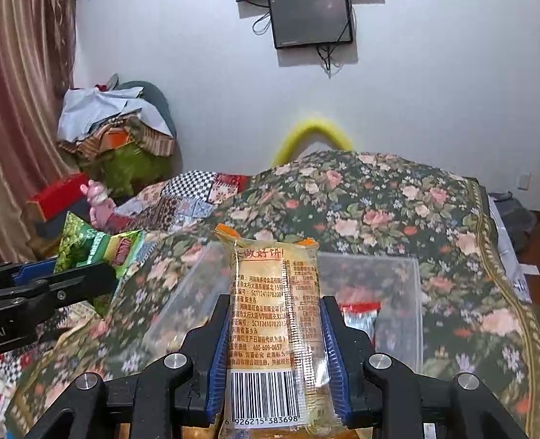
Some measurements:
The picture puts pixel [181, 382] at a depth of 69 mm.
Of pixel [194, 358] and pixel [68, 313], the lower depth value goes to pixel [194, 358].
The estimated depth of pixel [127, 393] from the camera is 64 mm.
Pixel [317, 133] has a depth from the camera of 1534 mm.
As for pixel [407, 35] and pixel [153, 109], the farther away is pixel [153, 109].
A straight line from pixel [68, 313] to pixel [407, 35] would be 1729 mm long.
